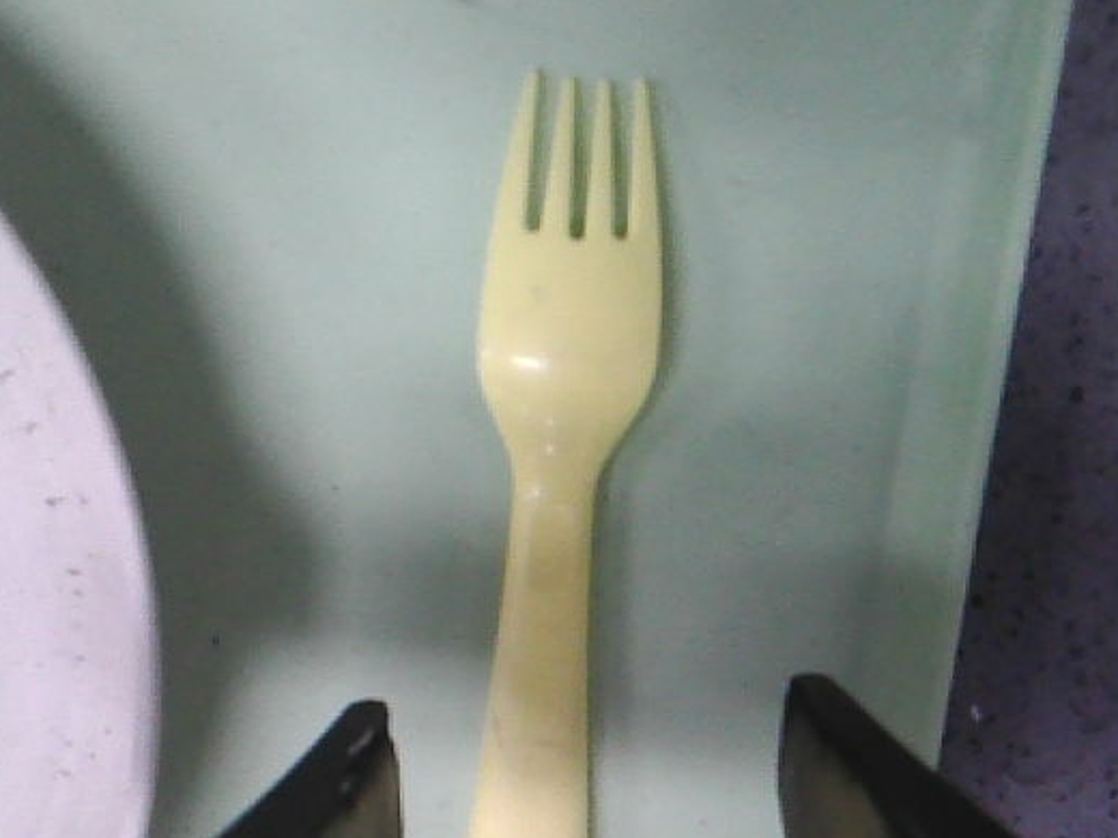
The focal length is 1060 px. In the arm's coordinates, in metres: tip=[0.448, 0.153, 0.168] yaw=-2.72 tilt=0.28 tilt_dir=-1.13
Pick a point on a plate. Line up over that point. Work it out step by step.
Plate: at (24, 604)
Going straight down, the gripper lands at: (606, 661)
Error right in the picture ≈ -0.083 m
Error up in the picture ≈ 0.014 m
Picture right, in the arm's axes = (cos(yaw), sin(yaw)) = (cos(-2.72), sin(-2.72)) = (-0.912, -0.409)
Picture up, in the arm's axes = (-sin(yaw), cos(yaw)) = (0.409, -0.912)
Move = error right × picture right + error up × picture up = -0.083 × (-0.912, -0.409) + 0.014 × (0.409, -0.912) = (0.081, 0.021) m
Goal = tip + move = (0.448, 0.153) + (0.081, 0.021) = (0.529, 0.174) m
Distance to move = √(0.081² + 0.021²) = 0.084 m
Lined up to begin with (within 0.02 m)? 0.084 ≥ 0.02, so no
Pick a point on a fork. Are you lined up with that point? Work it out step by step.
Fork: at (575, 282)
Going straight down, the gripper lands at: (606, 661)
Error right in the picture ≈ -0.003 m
Error up in the picture ≈ 0.058 m
Picture right, in the arm's axes = (cos(yaw), sin(yaw)) = (cos(-2.72), sin(-2.72)) = (-0.912, -0.409)
Picture up, in the arm's axes = (-sin(yaw), cos(yaw)) = (0.409, -0.912)
Move = error right × picture right + error up × picture up = -0.003 × (-0.912, -0.409) + 0.058 × (0.409, -0.912) = (0.026, -0.052) m
Goal = tip + move = (0.448, 0.153) + (0.026, -0.052) = (0.474, 0.101) m
Distance to move = √(0.026² + (-0.052)²) = 0.058 m
Lined up (within 0.02 m)? 0.058 ≥ 0.02, so no
